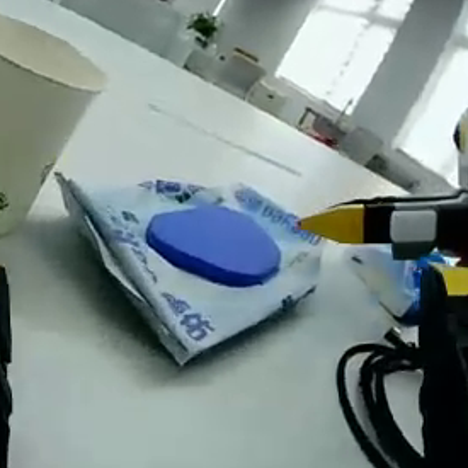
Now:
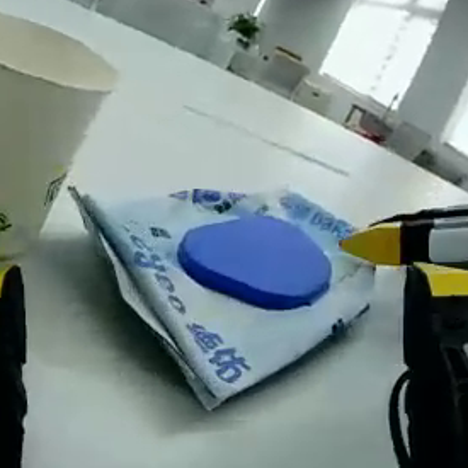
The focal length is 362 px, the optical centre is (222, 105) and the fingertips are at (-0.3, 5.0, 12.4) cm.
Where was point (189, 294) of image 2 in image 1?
[159, 268]
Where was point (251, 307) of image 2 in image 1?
[211, 283]
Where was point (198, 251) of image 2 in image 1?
[163, 233]
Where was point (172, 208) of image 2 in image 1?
[140, 196]
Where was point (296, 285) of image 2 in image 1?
[251, 266]
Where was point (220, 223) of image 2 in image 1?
[180, 211]
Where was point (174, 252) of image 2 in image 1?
[143, 234]
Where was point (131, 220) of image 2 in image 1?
[108, 204]
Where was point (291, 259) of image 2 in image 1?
[245, 245]
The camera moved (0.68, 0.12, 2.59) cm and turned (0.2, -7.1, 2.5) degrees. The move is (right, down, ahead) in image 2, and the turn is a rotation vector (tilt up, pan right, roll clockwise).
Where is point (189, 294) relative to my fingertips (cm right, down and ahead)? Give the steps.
Same point in image 1: (159, 268)
Lens distortion: too large to triangulate
Depth by eye ≈ 12.9 cm
Right of the camera ≈ -1.3 cm
Down from the camera ≈ 7.5 cm
From the fingertips = (right, down, depth) − fingertips = (-1.3, 7.5, 12.9) − (-0.3, 5.0, 12.4) = (-1.0, 2.5, 0.5) cm
Between the fingers? no
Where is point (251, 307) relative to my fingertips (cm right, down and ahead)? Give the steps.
Same point in image 1: (211, 283)
Lens distortion: too large to triangulate
Depth by eye ≈ 14.8 cm
Right of the camera ≈ 1.3 cm
Down from the camera ≈ 9.3 cm
From the fingertips = (right, down, depth) − fingertips = (1.3, 9.3, 14.8) − (-0.3, 5.0, 12.4) = (1.6, 4.3, 2.4) cm
Between the fingers? no
